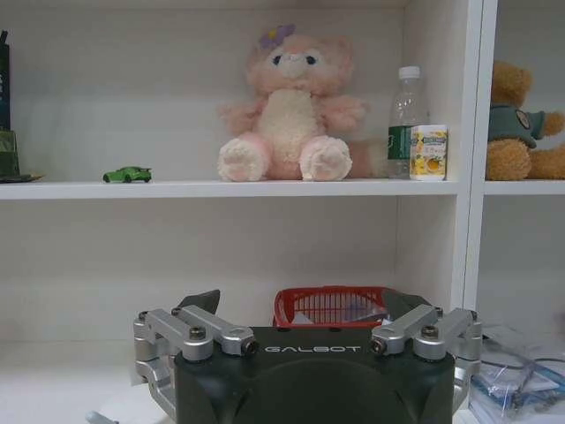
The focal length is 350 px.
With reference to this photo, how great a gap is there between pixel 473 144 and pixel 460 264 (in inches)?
6.61

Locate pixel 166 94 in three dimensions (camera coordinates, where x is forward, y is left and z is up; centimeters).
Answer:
(67.7, 23.1, 24.0)

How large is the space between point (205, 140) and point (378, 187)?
14.85 inches

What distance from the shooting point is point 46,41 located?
2.158ft

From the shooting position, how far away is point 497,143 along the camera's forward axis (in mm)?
498

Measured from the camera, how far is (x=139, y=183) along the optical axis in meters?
0.52

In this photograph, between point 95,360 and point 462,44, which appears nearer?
point 462,44

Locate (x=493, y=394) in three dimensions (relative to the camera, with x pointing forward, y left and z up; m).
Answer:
(0.515, -0.312, -0.266)

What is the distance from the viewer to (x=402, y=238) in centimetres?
69.5

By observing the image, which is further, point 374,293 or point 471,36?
point 374,293

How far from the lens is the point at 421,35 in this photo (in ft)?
1.92

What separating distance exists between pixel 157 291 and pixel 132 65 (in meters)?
0.46

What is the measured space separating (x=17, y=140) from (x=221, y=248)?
45.7 cm

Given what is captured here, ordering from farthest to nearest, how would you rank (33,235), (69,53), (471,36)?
(33,235), (69,53), (471,36)

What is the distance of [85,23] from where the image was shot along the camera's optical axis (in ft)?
2.14

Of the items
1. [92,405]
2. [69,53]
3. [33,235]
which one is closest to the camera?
[92,405]

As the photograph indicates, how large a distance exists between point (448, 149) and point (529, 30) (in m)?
0.40

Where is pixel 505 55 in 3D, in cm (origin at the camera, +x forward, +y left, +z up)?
(68.0, -43.6, 31.8)

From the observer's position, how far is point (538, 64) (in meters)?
0.69

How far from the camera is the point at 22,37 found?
25.83 inches

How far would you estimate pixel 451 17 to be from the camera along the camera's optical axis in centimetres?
48.5

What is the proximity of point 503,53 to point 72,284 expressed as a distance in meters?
0.99

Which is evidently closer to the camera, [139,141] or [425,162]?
[425,162]
